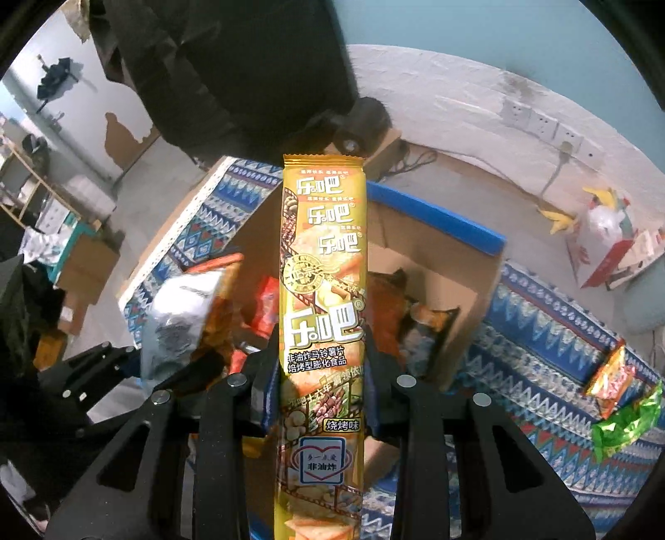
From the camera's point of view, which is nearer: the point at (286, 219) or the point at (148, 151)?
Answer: The point at (286, 219)
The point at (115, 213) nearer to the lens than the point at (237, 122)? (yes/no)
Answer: No
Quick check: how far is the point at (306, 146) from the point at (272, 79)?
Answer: Around 26.2 centimeters
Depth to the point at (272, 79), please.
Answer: Around 51.0 centimeters
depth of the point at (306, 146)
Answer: Around 74.5 centimeters
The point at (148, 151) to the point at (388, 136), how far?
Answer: Around 208.4 centimeters
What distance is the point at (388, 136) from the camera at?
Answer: Around 78.5 centimeters
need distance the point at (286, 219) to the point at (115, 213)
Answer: Around 202.1 centimeters
